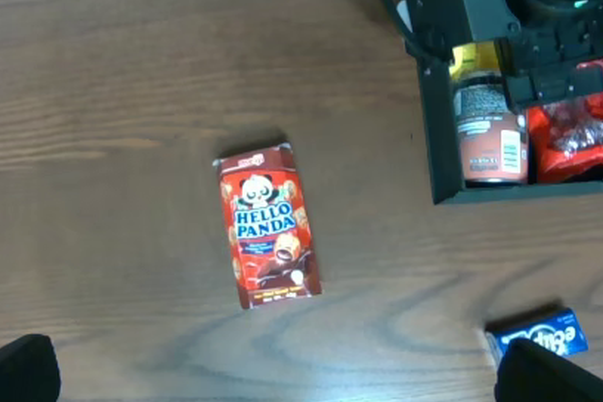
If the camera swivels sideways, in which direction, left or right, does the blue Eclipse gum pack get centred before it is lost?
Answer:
right
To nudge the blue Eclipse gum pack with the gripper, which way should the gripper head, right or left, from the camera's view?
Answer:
right
